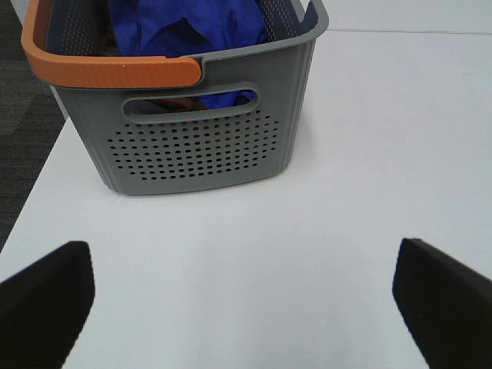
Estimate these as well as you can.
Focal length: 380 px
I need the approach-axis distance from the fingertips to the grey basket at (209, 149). 26.8 centimeters
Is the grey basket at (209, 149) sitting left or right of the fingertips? left
